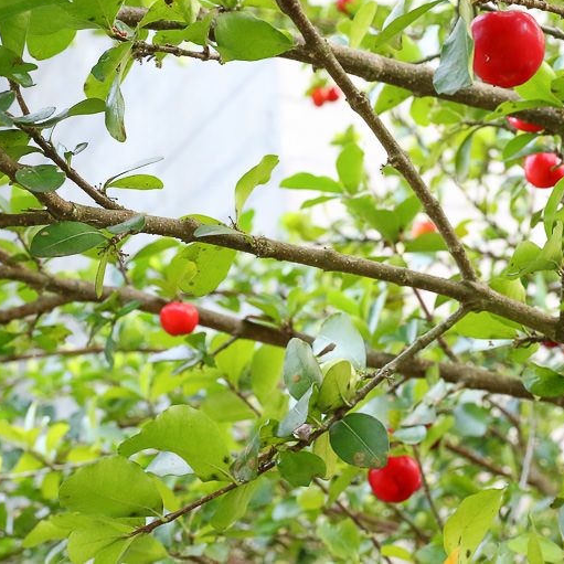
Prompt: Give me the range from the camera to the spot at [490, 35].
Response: 37.2 cm

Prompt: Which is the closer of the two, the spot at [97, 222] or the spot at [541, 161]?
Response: The spot at [97, 222]

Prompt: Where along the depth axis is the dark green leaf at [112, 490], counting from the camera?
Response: 32.7 cm

